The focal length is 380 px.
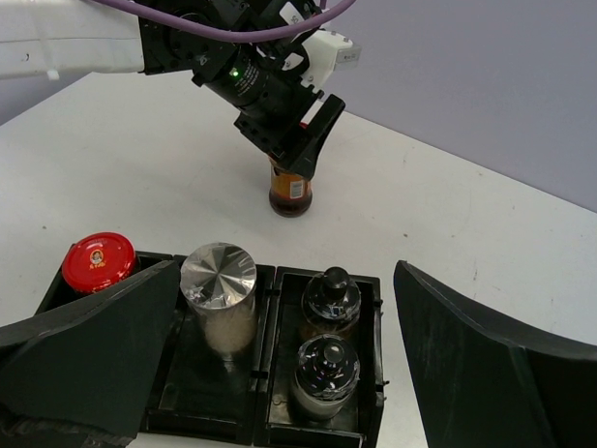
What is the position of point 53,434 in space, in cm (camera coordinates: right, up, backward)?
(-5.0, -4.3, -7.6)

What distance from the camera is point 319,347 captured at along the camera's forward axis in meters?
0.334

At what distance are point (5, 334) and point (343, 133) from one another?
26.46 inches

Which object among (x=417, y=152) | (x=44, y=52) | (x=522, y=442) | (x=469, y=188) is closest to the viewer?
(x=522, y=442)

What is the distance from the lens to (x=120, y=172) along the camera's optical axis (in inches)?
24.34

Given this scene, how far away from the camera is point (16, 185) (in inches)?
23.32

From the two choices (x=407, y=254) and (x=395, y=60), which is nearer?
(x=407, y=254)

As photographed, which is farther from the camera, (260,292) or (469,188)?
(469,188)

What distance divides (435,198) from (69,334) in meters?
0.606

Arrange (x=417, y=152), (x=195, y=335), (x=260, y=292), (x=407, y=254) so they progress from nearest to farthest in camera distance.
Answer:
(x=260, y=292)
(x=195, y=335)
(x=407, y=254)
(x=417, y=152)

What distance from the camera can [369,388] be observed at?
37.9 centimetres

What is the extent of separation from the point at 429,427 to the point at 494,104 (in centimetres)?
60.3

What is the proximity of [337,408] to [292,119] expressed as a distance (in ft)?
0.983

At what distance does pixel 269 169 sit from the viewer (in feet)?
2.095

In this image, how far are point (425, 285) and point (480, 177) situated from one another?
0.610 meters

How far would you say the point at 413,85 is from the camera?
637 millimetres

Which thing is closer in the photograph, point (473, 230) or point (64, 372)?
point (64, 372)

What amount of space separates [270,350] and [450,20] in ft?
1.690

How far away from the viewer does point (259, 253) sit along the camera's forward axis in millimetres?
539

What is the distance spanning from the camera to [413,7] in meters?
0.557

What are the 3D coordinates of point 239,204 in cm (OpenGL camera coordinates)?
(-9.2, 3.0, -59.1)

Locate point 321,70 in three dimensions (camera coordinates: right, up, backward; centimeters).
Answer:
(2.5, 16.3, -40.4)

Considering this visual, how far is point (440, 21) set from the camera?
551 mm
